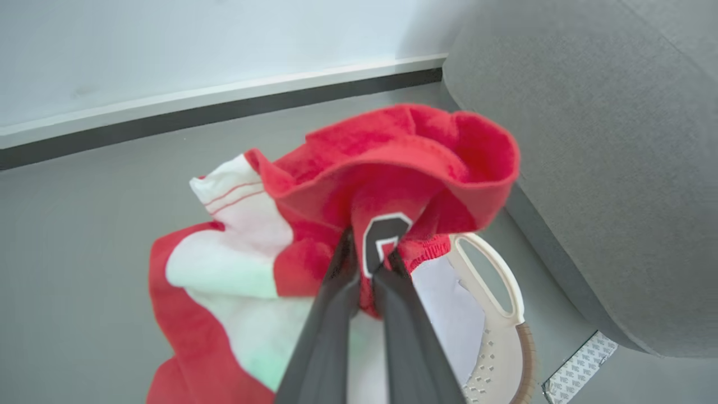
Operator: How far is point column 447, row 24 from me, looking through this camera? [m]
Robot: 0.548 metres.
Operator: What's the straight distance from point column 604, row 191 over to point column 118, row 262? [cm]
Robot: 62.1 centimetres.
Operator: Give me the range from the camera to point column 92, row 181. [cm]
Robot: 39.8 centimetres.
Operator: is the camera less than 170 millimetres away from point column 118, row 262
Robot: No.
